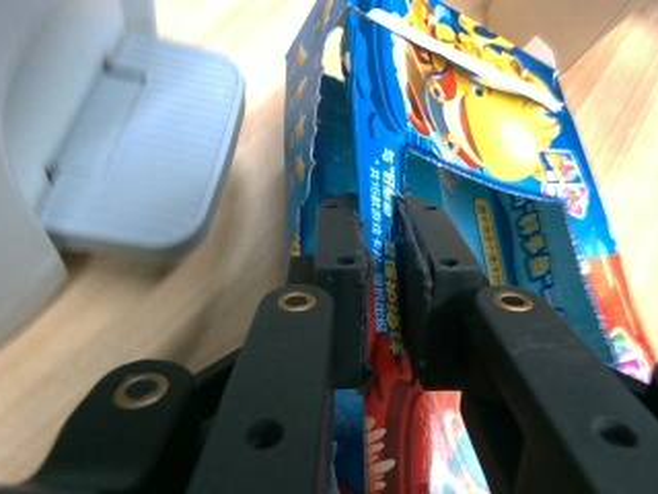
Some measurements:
Q1. Need to know the nearer one: the spot at pixel column 99, row 204 or the spot at pixel column 428, row 295.
A1. the spot at pixel column 428, row 295

Q2. Would you say the spot at pixel column 64, row 371 lies more than 0.3 meters from where the camera is? True or false?
A2. false

Q3. From this vantage point, how far off is the spot at pixel column 81, row 248 (m)?
A3. 0.110 meters

Q4. If you stretched a string from the spot at pixel column 42, row 431 straight to the spot at pixel column 31, row 99, how long would it be (m)?
A4. 0.078 meters

Q5. Let me know whether the spot at pixel column 42, row 431 is farther from the camera than 0.088 meters. True or false?
A5. true

